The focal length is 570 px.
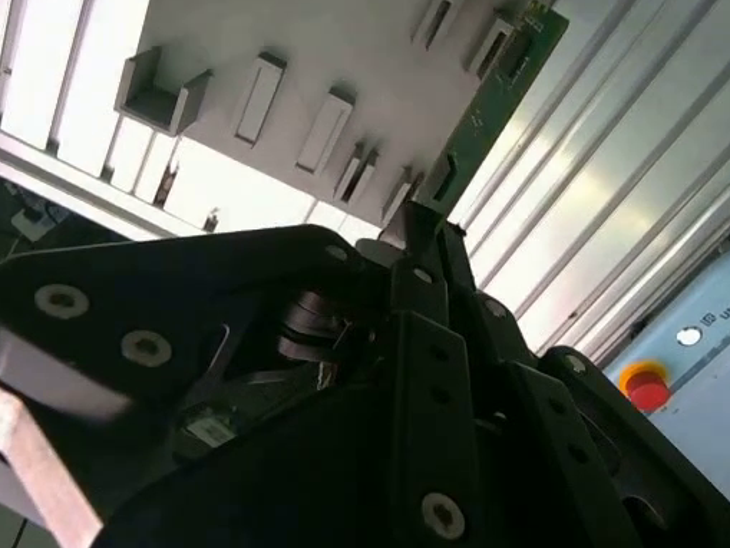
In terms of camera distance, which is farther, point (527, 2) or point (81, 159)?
point (81, 159)

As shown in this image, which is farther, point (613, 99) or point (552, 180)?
point (552, 180)

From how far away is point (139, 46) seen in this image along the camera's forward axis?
1.168 feet

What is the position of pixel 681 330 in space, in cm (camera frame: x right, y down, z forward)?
(22.8, 4.1, 39.8)

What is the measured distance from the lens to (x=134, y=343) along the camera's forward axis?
0.08 meters

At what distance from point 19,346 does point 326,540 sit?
1.71 inches

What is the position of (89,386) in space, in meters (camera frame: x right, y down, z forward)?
(-0.033, 0.014, 0.070)

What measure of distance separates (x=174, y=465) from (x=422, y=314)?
0.173 ft

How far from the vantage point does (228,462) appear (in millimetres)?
68

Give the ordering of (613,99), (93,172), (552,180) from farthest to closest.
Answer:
(93,172) → (552,180) → (613,99)

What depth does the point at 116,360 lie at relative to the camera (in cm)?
7.3

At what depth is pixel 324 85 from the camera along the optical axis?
0.36 metres

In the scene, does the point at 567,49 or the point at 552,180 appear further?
the point at 552,180

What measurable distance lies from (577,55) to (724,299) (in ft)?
0.65

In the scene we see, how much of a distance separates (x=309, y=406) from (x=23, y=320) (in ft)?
0.12

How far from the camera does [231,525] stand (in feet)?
0.20

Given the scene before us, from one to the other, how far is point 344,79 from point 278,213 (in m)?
0.11

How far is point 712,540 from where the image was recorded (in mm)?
86

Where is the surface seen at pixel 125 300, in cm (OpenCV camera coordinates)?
(-3.4, 0.4, 8.2)

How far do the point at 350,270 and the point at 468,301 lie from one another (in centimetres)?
3.2

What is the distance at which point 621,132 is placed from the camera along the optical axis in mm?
362

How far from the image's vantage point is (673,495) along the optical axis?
0.316 ft

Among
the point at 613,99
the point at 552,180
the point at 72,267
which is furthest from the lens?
the point at 552,180
